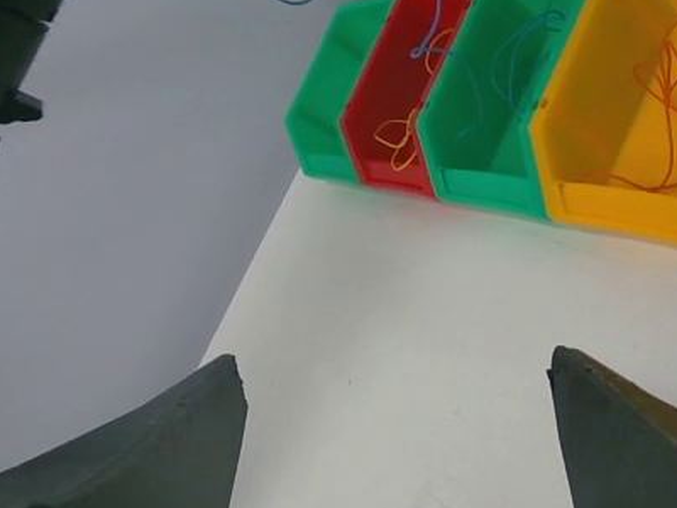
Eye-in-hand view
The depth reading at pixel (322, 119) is 71.6 cm.
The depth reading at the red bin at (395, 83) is 60.9 cm.
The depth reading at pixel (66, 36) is 73.5 cm.
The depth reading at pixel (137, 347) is 85.5 cm.
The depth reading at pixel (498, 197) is 46.3 cm.
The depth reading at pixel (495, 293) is 48.0 cm.
